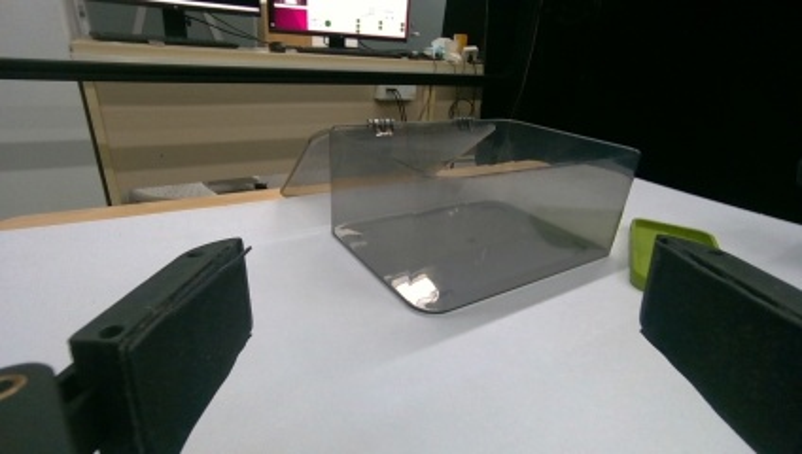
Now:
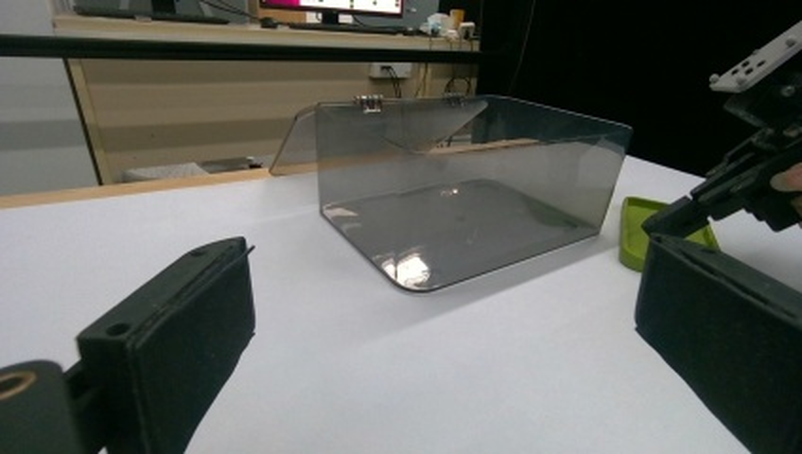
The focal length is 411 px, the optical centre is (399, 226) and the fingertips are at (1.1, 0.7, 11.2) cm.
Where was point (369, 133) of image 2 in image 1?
[382, 155]
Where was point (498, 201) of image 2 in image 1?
[509, 222]
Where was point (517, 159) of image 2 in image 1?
[528, 182]
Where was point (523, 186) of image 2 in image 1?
[532, 208]
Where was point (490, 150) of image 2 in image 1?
[503, 173]
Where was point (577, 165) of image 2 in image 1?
[586, 187]
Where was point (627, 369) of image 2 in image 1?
[643, 392]
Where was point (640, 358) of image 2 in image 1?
[655, 381]
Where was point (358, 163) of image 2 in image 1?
[372, 185]
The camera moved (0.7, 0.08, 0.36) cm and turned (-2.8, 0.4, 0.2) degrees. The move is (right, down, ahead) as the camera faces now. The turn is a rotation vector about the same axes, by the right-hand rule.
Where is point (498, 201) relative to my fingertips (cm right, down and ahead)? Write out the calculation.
Same point in image 1: (509, 222)
Lens distortion: small
Without the rotation = (509, 222) rotated by (2.8, -0.4, -0.2) degrees = (506, 202)
Parallax in x = 506 - 498 = 8 px, too small to triangulate
Estimated depth ≈ 27.4 cm
Right of the camera = (x - centre x) · depth / focal length = (498 - 399) · 27.4 / 411 = 6.6 cm
Down from the camera = (y - centre y) · depth / focal length = (201 - 226) · 27.4 / 411 = -1.7 cm
Offset = (right, down, depth) - fingertips = (6.6, -1.7, 27.4) - (1.1, 0.7, 11.2) = (5.5, -2.4, 16.2) cm
If I closed now, would that point be between the fingertips? no
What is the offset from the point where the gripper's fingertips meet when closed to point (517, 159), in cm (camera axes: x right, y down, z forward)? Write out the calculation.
Same point in image 1: (528, 182)
Lens distortion: small
Without the rotation = (528, 182) rotated by (2.8, -0.4, -0.2) degrees = (525, 161)
Parallax in x = 525 - 517 = 8 px, too small to triangulate
Estimated depth ≈ 26.7 cm
Right of the camera = (x - centre x) · depth / focal length = (517 - 399) · 26.7 / 411 = 7.7 cm
Down from the camera = (y - centre y) · depth / focal length = (159 - 226) · 26.7 / 411 = -4.4 cm
Offset = (right, down, depth) - fingertips = (7.7, -4.4, 26.7) - (1.1, 0.7, 11.2) = (6.6, -5.1, 15.5) cm
If I closed now, would that point be between the fingertips? no
